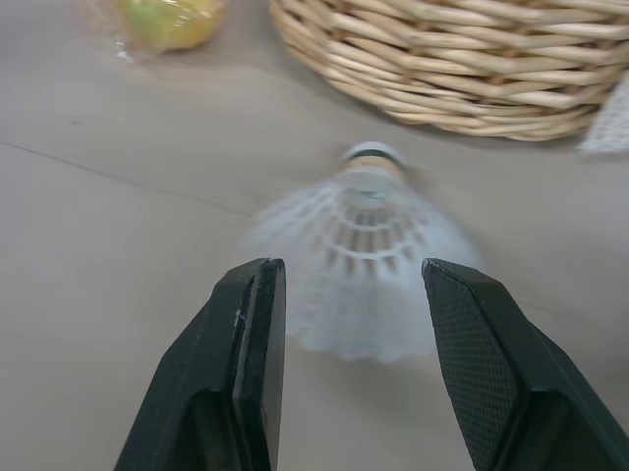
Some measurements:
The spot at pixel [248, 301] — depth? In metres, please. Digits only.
0.072
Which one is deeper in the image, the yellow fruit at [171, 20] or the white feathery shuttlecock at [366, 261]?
yellow fruit
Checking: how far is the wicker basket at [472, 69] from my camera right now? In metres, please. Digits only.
0.159
